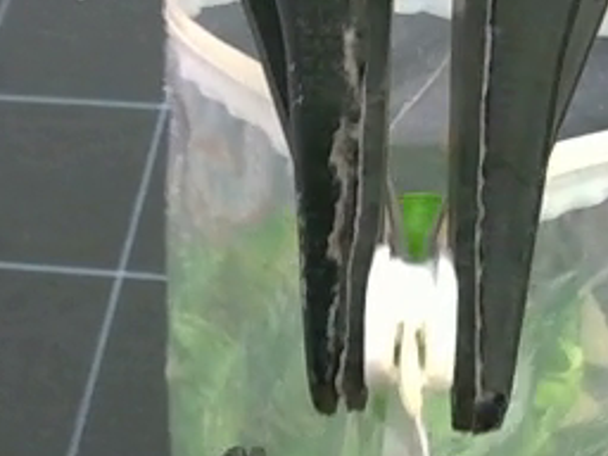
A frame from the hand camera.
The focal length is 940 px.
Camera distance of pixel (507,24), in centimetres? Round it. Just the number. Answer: 9
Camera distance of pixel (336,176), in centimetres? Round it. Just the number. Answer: 10
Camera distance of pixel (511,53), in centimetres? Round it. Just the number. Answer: 9
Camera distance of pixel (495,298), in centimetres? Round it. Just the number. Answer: 10
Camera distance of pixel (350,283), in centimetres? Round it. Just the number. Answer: 10
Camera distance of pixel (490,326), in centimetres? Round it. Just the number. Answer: 10
